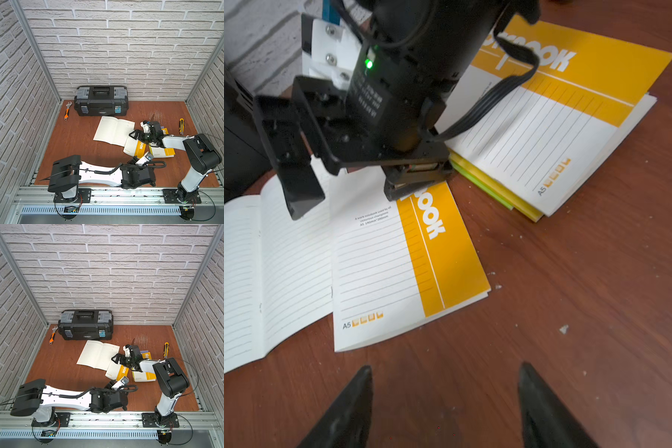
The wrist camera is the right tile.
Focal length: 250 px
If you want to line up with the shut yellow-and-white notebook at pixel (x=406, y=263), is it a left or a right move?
left
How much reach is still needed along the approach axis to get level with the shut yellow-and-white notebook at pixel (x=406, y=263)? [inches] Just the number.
5.8
